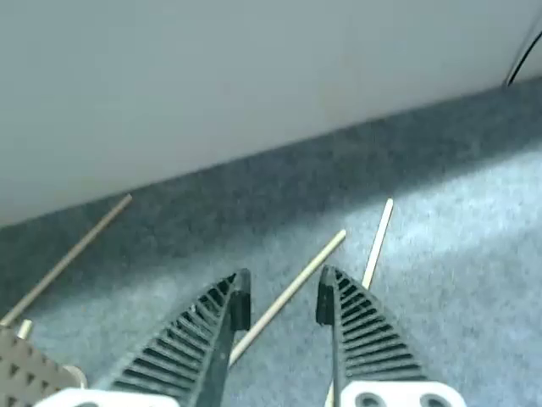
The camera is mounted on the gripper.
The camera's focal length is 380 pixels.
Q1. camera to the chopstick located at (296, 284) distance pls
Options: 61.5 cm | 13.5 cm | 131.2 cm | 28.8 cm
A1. 28.8 cm

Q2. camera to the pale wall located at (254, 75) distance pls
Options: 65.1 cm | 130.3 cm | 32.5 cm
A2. 32.5 cm

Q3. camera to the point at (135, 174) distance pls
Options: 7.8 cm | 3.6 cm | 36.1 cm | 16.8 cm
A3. 36.1 cm

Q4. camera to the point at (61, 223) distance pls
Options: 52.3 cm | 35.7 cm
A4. 35.7 cm

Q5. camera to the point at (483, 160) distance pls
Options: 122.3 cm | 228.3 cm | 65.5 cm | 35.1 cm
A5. 35.1 cm

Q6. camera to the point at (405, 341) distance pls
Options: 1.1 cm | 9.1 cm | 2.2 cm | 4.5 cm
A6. 9.1 cm

